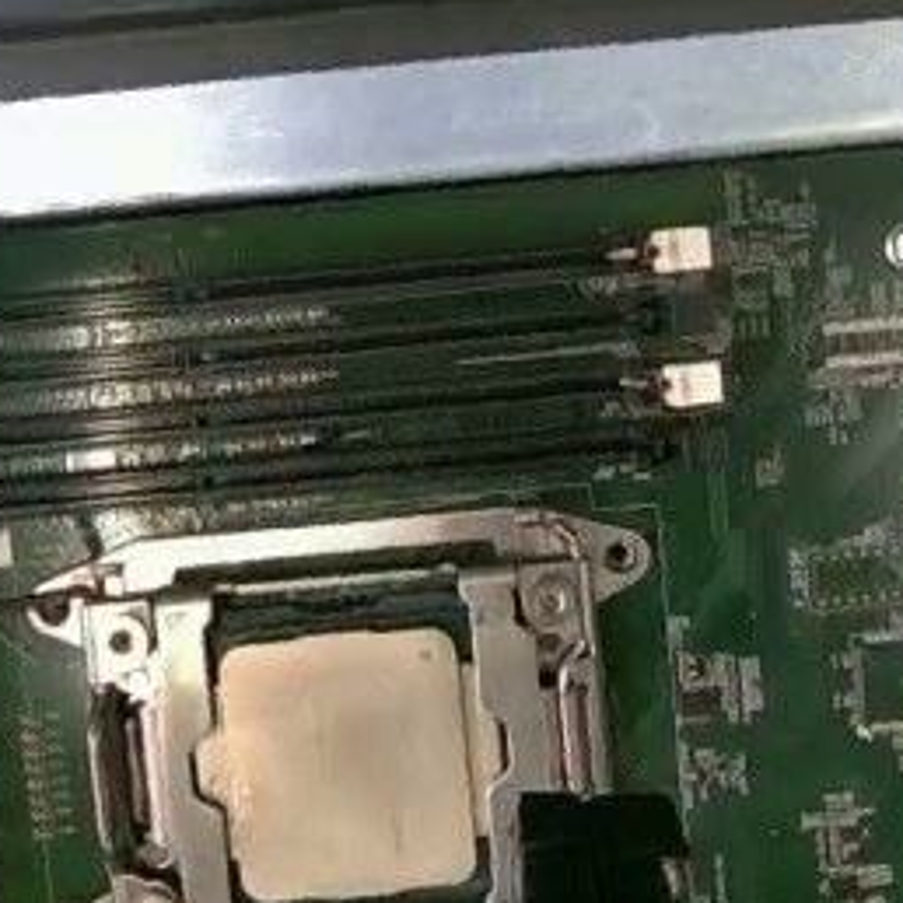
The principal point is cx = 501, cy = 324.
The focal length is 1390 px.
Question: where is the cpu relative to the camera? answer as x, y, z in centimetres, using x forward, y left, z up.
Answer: 22.7, 2.6, -7.3

